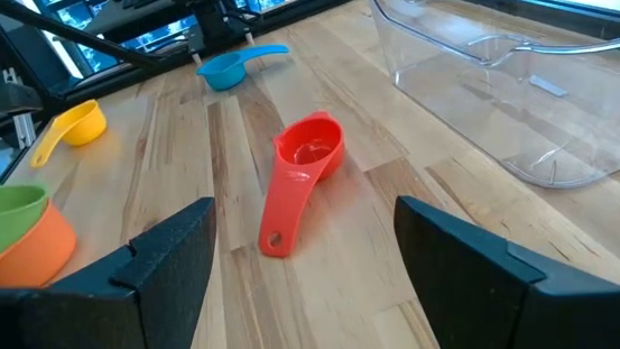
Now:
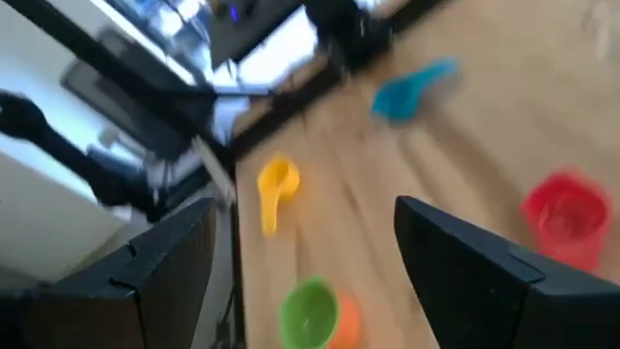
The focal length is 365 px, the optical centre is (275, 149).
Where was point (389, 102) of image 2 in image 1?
[215, 68]
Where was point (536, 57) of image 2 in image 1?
[347, 55]
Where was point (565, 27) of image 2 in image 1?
[375, 39]
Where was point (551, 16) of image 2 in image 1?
[369, 32]
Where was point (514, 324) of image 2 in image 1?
on the gripper
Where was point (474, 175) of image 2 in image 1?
[258, 130]
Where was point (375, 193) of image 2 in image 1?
[166, 141]
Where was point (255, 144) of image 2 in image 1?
[84, 101]
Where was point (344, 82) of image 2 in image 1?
[194, 61]
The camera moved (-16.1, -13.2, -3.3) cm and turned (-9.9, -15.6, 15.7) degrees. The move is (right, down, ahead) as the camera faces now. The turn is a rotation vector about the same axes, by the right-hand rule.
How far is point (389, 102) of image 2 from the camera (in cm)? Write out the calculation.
In image 1: (215, 68)
Lens distortion: small
Without the rotation = (215, 68) rotated by (9.9, 15.6, -15.7) degrees = (284, 7)
Disparity in x = 284 - 389 = -105 px
Pixels from centre = 284 - 275 = 9 px
Depth = (focal length × move right - pixels from centre × move ahead) / disparity = (365 × (-16.1) - 9 × (-3.3)) / (-105) = (-5876.5 - (-29.7)) / (-105) = -5846.8 / (-105) = 55.7 cm
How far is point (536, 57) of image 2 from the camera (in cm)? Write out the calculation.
In image 1: (347, 55)
Lens distortion: small
Without the rotation = (347, 55) rotated by (9.9, 15.6, -15.7) degrees = (423, -62)
Disparity in y = -62 - 57 = -119 px
Pixels from centre = -62 - 149 = -211 px
Depth = (focal length × move down - pixels from centre × move ahead) / disparity = (365 × (-13.2) - (-211) × (-3.3)) / (-119) = (-4818 - 696.3) / (-119) = -5514.3 / (-119) = 46.3 cm
